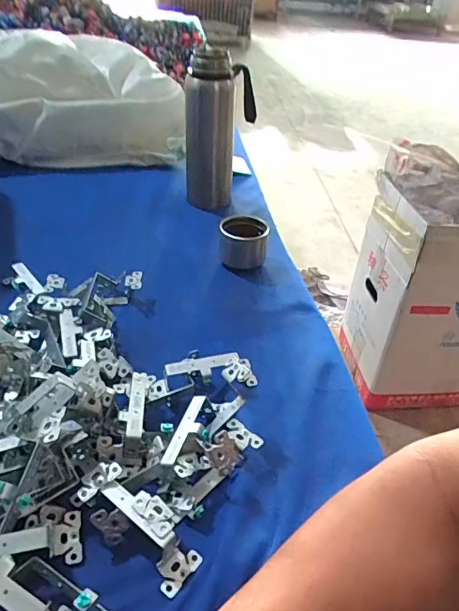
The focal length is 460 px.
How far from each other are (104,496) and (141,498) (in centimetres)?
2.6

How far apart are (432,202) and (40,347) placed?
974 mm

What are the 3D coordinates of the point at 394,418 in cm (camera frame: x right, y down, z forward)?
(42.4, 29.2, 119.1)

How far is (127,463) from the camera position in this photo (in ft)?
1.208

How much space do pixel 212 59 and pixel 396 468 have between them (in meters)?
0.550

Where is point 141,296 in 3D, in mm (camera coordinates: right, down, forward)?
(-102, -10, 537)

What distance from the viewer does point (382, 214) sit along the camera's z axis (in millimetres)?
1083

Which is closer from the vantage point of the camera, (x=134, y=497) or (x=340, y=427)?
(x=134, y=497)

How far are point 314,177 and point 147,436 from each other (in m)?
2.600

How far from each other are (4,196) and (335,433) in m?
0.622

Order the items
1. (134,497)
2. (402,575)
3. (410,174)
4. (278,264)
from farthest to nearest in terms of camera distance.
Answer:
1. (410,174)
2. (278,264)
3. (134,497)
4. (402,575)

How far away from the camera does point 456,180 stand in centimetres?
109.8

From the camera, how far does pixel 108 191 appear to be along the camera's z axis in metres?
0.778

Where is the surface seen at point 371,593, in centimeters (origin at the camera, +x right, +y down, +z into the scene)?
(7.9, 16.1, 25.8)

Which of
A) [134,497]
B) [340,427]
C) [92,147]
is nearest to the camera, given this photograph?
[134,497]

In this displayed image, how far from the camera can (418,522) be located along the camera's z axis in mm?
278

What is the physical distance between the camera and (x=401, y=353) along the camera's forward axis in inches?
43.00

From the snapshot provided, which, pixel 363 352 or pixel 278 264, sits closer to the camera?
pixel 278 264

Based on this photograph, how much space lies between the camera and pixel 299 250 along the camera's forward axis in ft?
6.572

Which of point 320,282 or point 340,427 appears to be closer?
point 340,427

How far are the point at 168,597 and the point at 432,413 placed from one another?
1.052 meters

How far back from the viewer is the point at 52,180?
2.565 ft

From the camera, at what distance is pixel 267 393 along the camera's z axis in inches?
17.56
